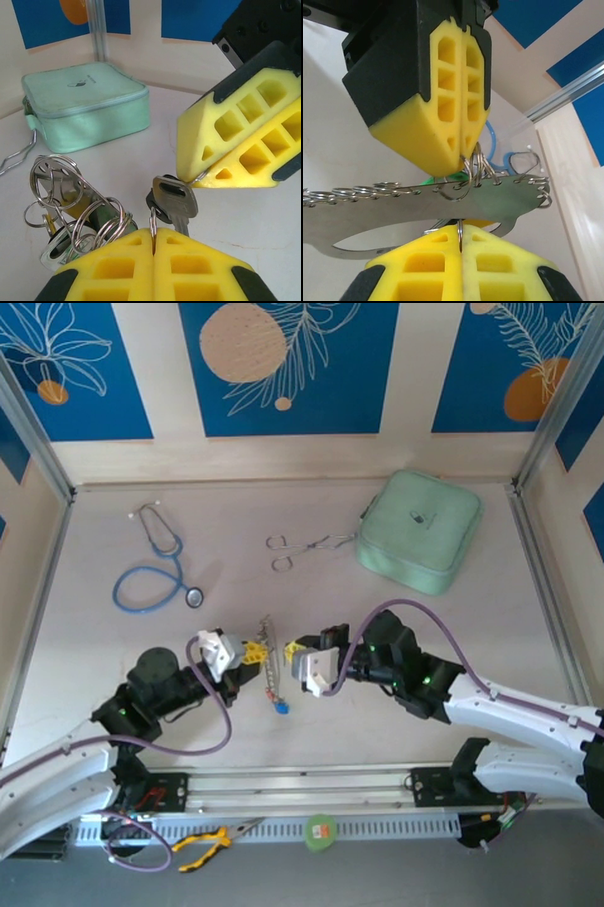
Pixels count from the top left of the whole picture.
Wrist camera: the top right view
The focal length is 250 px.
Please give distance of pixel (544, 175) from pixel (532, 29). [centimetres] 39.1 cm
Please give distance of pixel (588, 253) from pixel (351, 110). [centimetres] 61.0 cm
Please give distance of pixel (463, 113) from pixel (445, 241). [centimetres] 5.5 cm
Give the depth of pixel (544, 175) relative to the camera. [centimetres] 68.8 cm
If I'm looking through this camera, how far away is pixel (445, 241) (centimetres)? 8.0 cm
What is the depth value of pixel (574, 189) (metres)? 0.676 m
